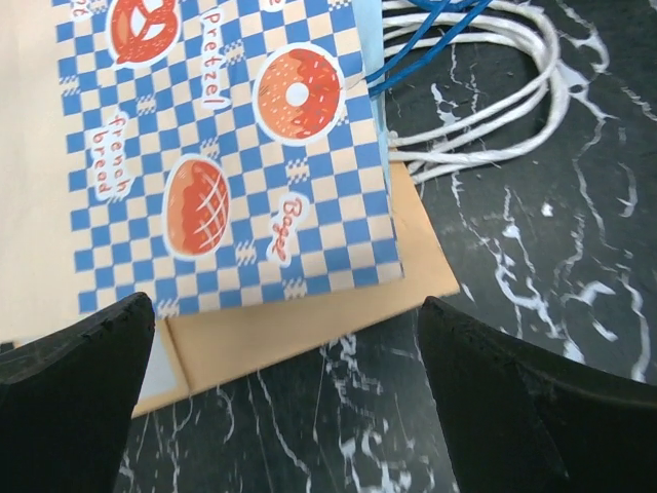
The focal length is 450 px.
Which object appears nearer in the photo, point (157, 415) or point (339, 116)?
point (339, 116)

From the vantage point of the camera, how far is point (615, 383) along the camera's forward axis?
0.268ft

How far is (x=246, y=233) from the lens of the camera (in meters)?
0.227

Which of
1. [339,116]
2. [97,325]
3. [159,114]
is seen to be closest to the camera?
[97,325]

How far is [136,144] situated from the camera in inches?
9.54

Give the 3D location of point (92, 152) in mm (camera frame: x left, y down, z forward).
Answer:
(137, -55, 247)

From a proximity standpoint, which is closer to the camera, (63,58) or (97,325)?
(97,325)

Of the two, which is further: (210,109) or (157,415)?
(157,415)

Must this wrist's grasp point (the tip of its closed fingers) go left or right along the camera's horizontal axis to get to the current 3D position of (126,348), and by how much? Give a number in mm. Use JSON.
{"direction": "left", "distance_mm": 42}

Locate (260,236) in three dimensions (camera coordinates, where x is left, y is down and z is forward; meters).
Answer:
(0.035, -0.005, 0.226)

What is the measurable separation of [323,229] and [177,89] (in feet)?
0.376

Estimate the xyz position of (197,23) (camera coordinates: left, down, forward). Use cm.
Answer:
(7.2, -12.3, 23.9)

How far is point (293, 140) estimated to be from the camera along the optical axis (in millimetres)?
224

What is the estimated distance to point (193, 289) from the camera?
0.230 m

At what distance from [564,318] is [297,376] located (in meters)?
0.145

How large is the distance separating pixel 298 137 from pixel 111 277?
128mm

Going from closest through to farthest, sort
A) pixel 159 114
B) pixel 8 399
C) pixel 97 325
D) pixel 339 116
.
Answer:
pixel 8 399, pixel 97 325, pixel 339 116, pixel 159 114

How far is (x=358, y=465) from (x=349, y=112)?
0.189 meters

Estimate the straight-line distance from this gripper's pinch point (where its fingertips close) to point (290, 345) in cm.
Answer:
10.5

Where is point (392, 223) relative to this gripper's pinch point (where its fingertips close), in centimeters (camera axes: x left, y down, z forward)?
(-4.5, -3.0, 6.8)

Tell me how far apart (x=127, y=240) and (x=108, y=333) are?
14.3 centimetres

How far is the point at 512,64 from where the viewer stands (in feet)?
0.814

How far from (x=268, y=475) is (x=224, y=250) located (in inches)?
5.22

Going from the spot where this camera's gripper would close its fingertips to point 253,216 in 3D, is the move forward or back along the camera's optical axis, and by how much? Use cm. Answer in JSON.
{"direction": "forward", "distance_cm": 7.9}

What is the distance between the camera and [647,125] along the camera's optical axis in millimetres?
241

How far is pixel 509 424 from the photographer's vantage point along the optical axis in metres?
0.090

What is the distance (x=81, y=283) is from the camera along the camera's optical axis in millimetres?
238
